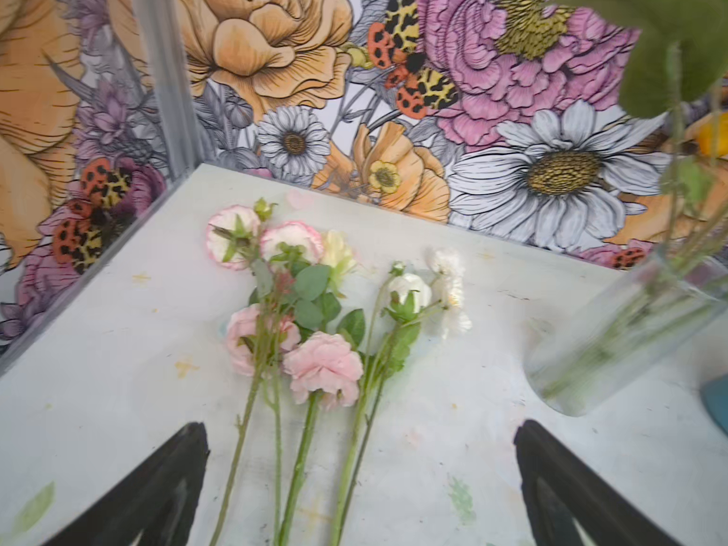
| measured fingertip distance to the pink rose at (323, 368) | 21.9 cm. |
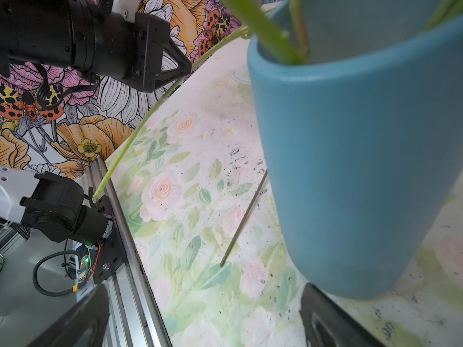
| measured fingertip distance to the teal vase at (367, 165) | 8.4 cm. |
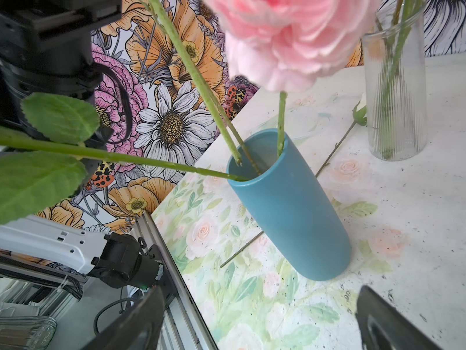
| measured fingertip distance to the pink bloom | 10.3 cm. |
